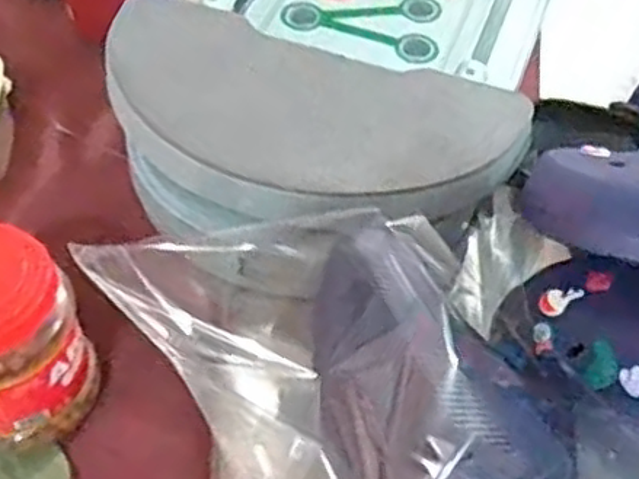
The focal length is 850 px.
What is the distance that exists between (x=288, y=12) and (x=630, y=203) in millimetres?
373

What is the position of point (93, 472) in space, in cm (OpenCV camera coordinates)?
(-14.1, 14.8, 56.5)

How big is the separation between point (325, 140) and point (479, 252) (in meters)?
0.16

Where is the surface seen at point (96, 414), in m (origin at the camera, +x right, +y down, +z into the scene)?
(-0.146, 0.117, 0.594)

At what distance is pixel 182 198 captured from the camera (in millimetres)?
613

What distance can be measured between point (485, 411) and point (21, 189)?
45.3 centimetres

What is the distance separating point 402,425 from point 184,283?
0.19m

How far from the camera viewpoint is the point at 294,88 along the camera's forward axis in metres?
0.63

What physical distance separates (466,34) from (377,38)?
0.08 metres

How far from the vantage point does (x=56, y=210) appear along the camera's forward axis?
0.72 metres

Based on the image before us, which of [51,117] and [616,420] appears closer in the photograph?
[616,420]

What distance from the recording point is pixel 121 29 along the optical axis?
665 mm

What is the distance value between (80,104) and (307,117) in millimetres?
279

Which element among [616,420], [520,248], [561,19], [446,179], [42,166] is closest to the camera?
[616,420]

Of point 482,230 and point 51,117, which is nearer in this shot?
point 482,230

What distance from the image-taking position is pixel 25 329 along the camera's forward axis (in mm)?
512

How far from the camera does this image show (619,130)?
2.095 ft

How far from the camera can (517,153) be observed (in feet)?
2.03

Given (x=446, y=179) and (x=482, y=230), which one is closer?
(x=446, y=179)

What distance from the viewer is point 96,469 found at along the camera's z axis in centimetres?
56.7

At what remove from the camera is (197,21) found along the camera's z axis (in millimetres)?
659

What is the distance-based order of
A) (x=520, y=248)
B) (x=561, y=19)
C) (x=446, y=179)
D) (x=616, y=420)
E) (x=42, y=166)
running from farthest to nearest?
1. (x=561, y=19)
2. (x=42, y=166)
3. (x=520, y=248)
4. (x=446, y=179)
5. (x=616, y=420)

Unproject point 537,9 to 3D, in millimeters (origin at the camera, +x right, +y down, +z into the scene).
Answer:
(205, -215, 768)
